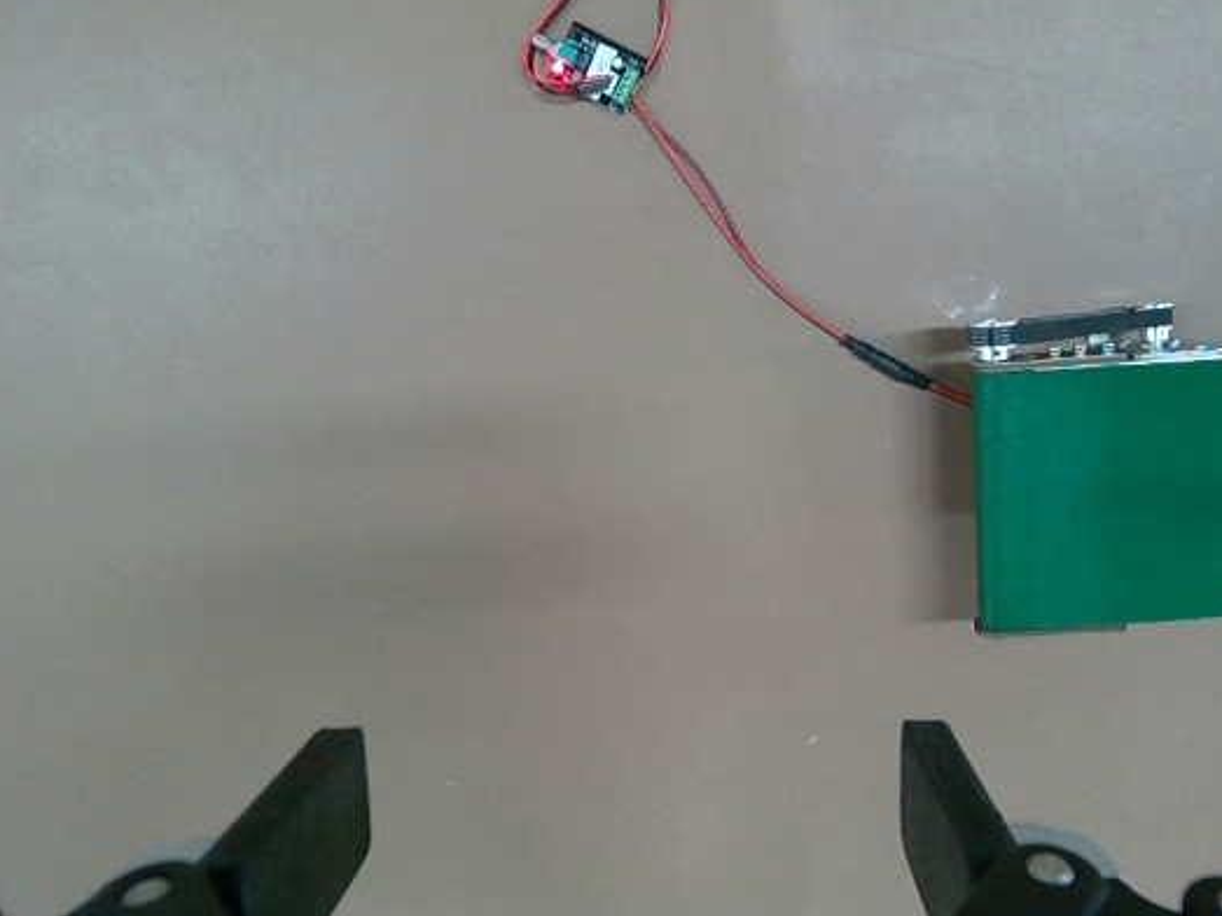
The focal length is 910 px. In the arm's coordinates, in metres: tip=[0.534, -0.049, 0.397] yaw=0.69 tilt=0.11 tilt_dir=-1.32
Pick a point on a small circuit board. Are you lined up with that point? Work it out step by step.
Small circuit board: pixel (587, 54)
Going straight down, the gripper lands at: (711, 379)
Offset right in the image ~ -0.068 m
Offset up in the image ~ 0.192 m
Image right, in the arm's axes = (cos(yaw), sin(yaw)) = (cos(0.69), sin(0.69)) = (0.771, 0.637)
Image up, in the arm's axes = (-sin(yaw), cos(yaw)) = (-0.637, 0.771)
Move = offset right * image right + offset up * image up = -0.068 * (0.771, 0.637) + 0.192 * (-0.637, 0.771) = (-0.175, 0.105) m
Target = tip + move = (0.534, -0.049) + (-0.175, 0.105) = (0.359, 0.056) m
Length of the move = sqrt((-0.175)**2 + 0.105**2) = 0.204 m
Lined up (within 0.02 m)? 0.204 >= 0.02, so no
